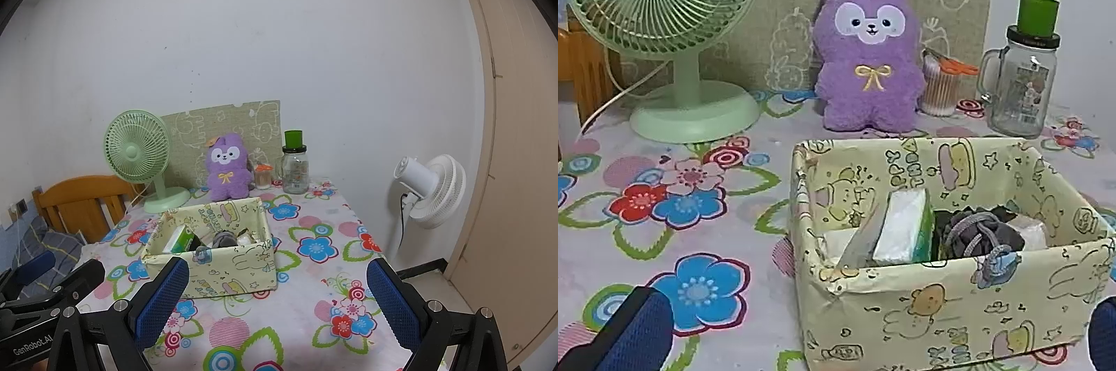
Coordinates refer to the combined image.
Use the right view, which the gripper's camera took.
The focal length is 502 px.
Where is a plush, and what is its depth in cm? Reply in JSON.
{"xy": [870, 61], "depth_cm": 62.0}
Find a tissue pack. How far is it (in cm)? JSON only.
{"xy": [902, 228], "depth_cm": 27.9}
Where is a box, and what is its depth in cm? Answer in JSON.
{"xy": [956, 313], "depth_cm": 27.7}
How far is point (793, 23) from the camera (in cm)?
71.2
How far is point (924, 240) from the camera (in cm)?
27.8
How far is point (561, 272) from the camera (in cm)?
34.8
